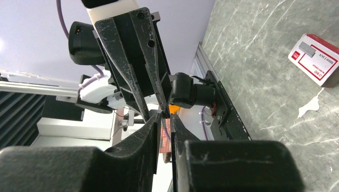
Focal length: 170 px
Prompt: Please say distance from gripper finger tip until the red-and-white box at pixel x=318, y=60.
Options: 28.2 centimeters | 19.9 centimeters
Response: 19.9 centimeters

